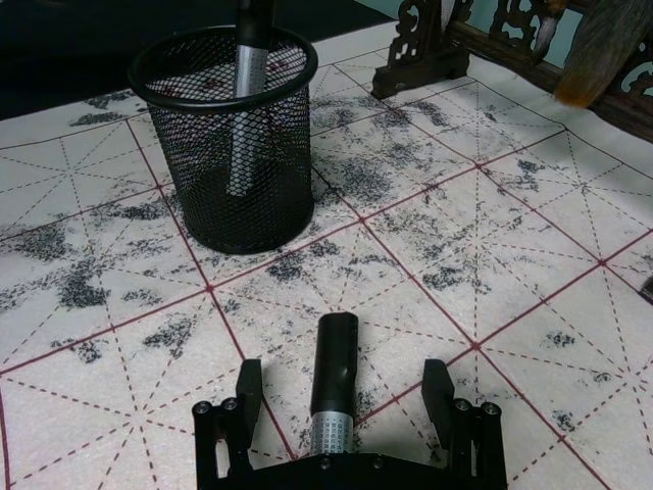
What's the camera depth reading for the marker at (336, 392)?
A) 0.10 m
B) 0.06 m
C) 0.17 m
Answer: C
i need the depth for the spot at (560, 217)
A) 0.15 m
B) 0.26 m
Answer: B
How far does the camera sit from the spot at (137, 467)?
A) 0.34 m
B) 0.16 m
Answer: B
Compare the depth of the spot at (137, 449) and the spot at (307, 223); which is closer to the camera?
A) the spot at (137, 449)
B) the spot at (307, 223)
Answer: A
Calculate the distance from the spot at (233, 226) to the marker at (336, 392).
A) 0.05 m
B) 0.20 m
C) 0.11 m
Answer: C
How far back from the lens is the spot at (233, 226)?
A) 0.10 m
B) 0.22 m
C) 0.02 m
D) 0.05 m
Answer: B
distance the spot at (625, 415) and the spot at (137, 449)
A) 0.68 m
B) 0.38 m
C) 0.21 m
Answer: C
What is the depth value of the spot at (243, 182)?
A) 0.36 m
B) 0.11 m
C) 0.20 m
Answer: C
